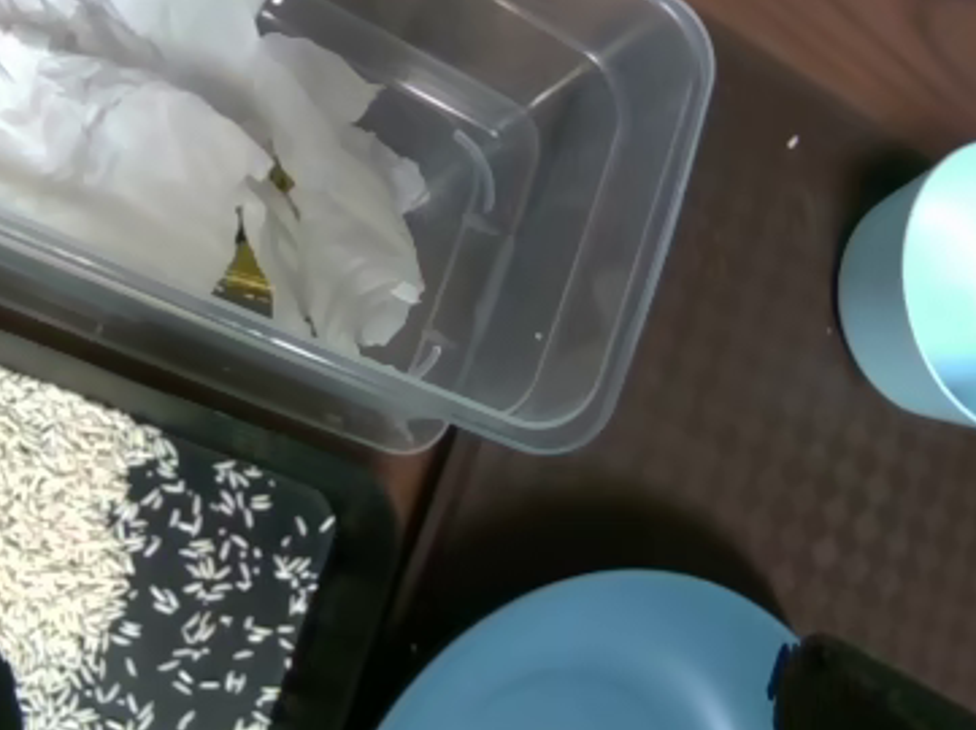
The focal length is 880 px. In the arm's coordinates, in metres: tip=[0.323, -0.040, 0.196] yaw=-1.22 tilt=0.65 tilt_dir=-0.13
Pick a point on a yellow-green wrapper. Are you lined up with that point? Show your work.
Yellow-green wrapper: pixel (255, 255)
Going straight down, the gripper lands at: (180, 543)
Gap right in the picture ≈ 0.011 m
Gap up in the picture ≈ 0.082 m
Picture right, in the arm's axes = (cos(yaw), sin(yaw)) = (cos(-1.22), sin(-1.22)) = (0.344, -0.939)
Picture up, in the arm's axes = (-sin(yaw), cos(yaw)) = (0.939, 0.344)
Move = gap right · picture right + gap up · picture up = 0.011 · (0.344, -0.939) + 0.082 · (0.939, 0.344) = (0.081, 0.018) m
Target = tip + move = (0.323, -0.040) + (0.081, 0.018) = (0.404, -0.022) m
Distance to move = √(0.081² + 0.018²) = 0.083 m
Lined up (within 0.02 m)? 0.083 ≥ 0.02, so no
